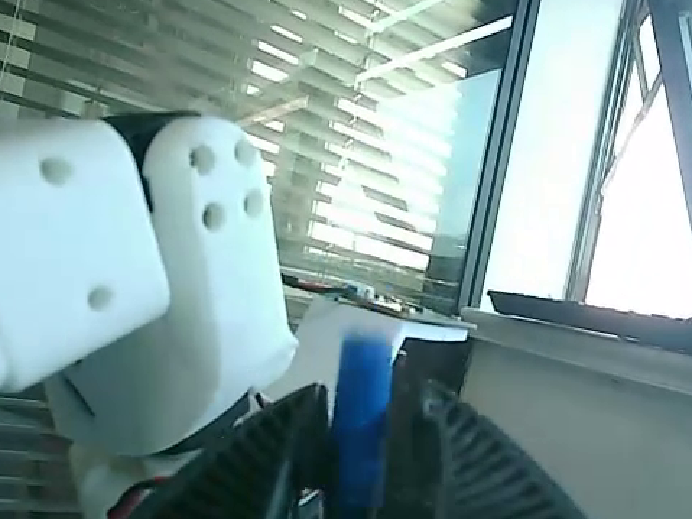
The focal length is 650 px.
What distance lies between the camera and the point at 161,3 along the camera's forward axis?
0.610 meters

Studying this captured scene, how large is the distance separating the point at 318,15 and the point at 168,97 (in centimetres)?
18.0

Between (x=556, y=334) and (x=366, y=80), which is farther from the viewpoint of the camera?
(x=366, y=80)

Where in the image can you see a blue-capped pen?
(360,408)

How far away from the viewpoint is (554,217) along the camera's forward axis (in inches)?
30.13

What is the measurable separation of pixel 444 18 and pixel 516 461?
2.345ft

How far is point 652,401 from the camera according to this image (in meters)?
0.516

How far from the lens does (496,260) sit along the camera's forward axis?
0.728m

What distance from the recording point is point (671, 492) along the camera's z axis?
49.1 cm

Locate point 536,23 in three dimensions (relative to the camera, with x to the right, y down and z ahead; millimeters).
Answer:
(216, -267, 737)

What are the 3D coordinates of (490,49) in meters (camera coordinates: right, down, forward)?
(0.167, -0.241, 0.751)

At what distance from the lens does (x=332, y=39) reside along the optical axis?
68.6 centimetres

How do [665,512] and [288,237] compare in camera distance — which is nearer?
[665,512]

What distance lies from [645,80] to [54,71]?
0.677 metres

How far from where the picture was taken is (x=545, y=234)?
76.0 cm

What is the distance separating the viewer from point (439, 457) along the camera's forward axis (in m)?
0.102

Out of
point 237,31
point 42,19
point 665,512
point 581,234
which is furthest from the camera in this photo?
point 581,234

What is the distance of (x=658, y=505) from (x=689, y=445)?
0.184ft
